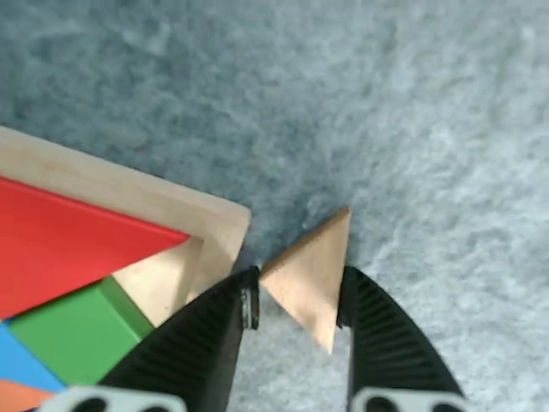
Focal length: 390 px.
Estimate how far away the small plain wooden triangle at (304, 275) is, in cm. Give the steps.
Actual span ~ 2.3 cm
Opposite edges: (262, 269), (342, 281)
Span in the image = sqrt((342 - 262)**2 + (281 - 269)**2) = 81 px
Depth = focal length * actual span / span in the image = 390 * 2.3 / 81 = 11.1 cm
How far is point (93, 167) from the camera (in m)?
0.098
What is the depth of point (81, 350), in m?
0.123
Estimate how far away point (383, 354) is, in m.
0.087
